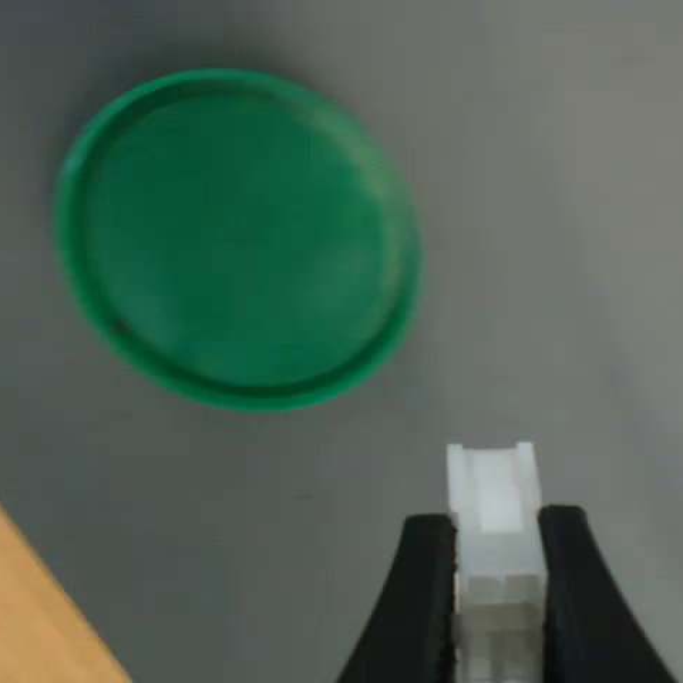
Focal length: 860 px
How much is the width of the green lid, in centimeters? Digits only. 8.9
